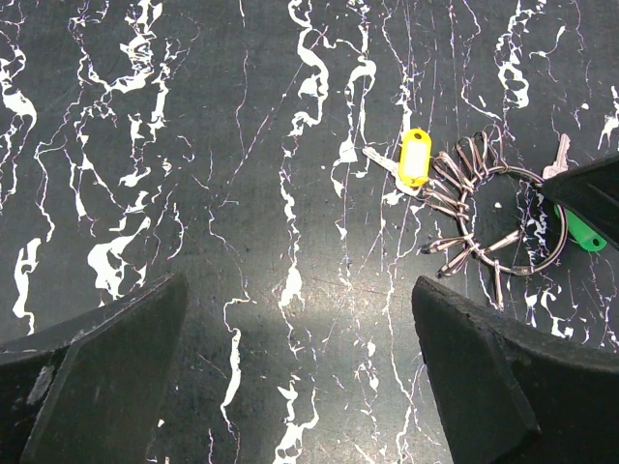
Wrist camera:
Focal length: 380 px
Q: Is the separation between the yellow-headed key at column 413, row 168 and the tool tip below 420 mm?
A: yep
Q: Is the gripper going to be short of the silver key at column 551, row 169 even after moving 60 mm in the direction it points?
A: yep
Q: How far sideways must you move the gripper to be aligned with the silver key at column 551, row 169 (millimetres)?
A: right: 198
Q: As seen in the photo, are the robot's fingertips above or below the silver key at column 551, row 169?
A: below
